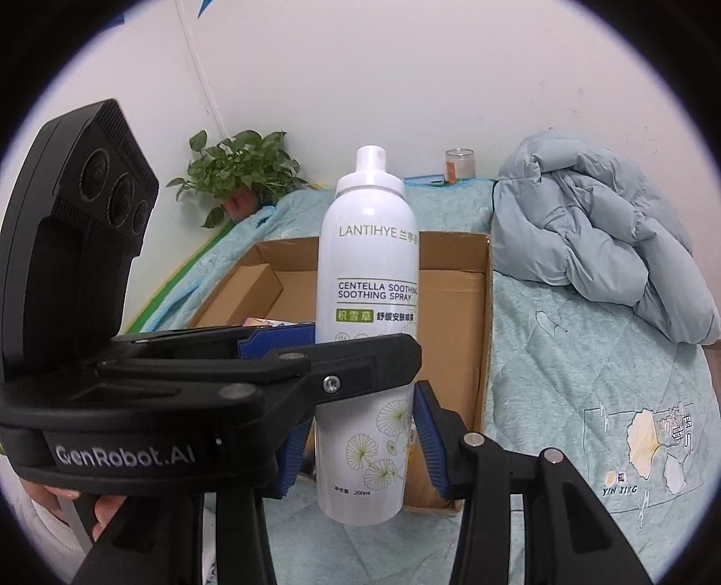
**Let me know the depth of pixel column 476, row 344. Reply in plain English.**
Somewhere near 30.8 cm.

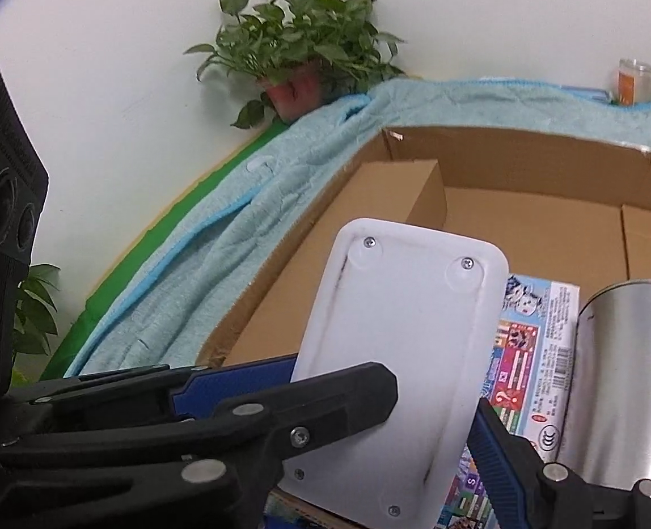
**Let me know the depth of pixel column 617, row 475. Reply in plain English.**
Somewhere near 7.3 cm.

